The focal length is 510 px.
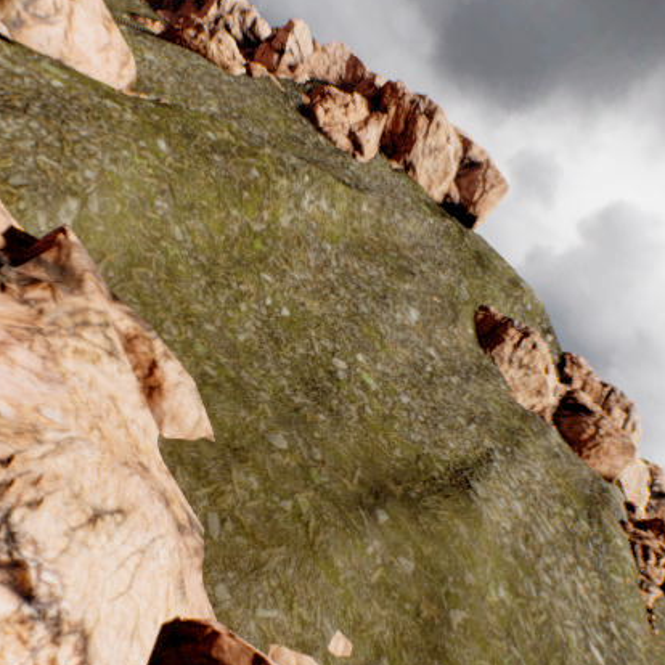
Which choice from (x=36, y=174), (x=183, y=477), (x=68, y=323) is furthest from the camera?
(x=36, y=174)

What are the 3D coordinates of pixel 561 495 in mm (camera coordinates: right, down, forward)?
(19640, 14250, 44383)

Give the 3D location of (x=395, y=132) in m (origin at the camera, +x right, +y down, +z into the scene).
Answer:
(9.32, -29.85, 84.70)

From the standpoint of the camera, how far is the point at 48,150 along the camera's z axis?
28.3 metres

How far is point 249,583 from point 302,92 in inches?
3160

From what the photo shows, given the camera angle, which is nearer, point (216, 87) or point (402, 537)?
point (402, 537)

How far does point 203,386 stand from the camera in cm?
2612

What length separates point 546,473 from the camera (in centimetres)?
4607

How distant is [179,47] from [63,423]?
7041cm

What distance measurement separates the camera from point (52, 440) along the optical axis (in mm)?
10282

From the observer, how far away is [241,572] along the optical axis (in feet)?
56.9

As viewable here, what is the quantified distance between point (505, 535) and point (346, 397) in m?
13.5

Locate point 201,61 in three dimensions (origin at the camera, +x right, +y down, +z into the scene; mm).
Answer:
(-17211, -34353, 70812)

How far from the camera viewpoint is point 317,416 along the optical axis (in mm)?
30699

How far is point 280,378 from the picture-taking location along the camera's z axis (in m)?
31.9

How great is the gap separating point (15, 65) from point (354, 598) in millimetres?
36958

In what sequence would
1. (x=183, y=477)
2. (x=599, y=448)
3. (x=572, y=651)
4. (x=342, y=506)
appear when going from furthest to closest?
(x=599, y=448)
(x=572, y=651)
(x=342, y=506)
(x=183, y=477)

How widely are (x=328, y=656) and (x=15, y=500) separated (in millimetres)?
13454

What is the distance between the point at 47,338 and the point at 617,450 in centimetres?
5791

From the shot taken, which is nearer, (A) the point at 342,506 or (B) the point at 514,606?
(A) the point at 342,506

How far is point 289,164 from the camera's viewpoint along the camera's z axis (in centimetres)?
5118

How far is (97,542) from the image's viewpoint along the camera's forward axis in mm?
9822

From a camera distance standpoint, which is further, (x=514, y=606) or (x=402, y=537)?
(x=514, y=606)
